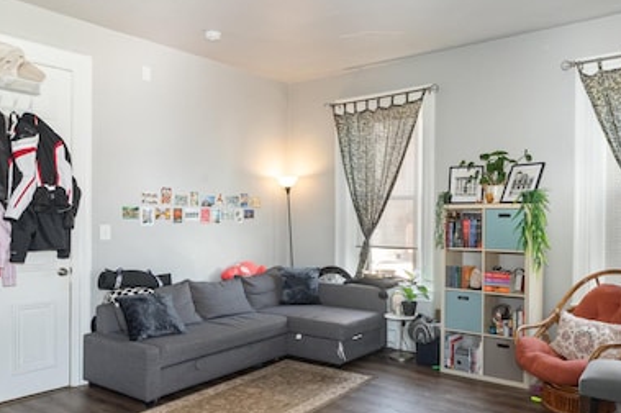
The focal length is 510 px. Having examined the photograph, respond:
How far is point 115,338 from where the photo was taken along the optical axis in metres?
3.88

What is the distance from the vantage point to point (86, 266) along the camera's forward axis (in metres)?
4.17

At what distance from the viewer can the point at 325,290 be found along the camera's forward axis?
5149mm

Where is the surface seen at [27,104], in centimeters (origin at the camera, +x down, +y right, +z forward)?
(-75, -207, 393)

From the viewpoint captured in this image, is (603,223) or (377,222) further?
(377,222)

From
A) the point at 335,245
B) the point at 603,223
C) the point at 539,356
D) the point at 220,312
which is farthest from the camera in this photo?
the point at 335,245

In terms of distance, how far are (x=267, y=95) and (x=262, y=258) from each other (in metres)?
1.83

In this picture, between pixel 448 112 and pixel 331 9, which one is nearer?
pixel 331 9

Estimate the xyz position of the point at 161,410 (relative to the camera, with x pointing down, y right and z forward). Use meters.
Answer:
(1.39, -1.00, 3.49)

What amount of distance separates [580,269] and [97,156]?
4.01m

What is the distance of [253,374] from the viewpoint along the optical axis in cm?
422

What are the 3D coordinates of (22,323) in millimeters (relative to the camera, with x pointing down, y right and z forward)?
(859, -2082, 3848)

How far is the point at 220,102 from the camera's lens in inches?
208

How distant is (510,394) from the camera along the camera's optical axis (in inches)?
145

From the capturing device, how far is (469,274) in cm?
420

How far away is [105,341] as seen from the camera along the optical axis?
12.7 ft

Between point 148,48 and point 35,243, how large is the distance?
195cm

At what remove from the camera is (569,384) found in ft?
9.95

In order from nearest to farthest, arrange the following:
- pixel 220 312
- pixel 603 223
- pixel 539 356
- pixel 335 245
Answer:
pixel 539 356 → pixel 603 223 → pixel 220 312 → pixel 335 245

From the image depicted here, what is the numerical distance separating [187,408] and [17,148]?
7.19 feet

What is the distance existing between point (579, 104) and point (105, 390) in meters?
4.34

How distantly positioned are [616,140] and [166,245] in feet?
12.8

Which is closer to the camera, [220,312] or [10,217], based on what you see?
[10,217]
